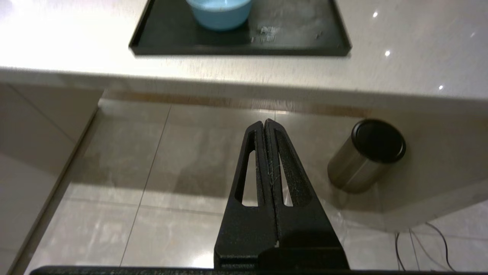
1. How far into the scene is the trash bin at pixel (373, 148), counting from the camera in inches?
36.7 in
2. Before I go further, how long is the trash bin at pixel (373, 148) in inches?
14.1 in
3. depth of the light-blue bowl at pixel (221, 14)
Answer in inches.
16.1 in
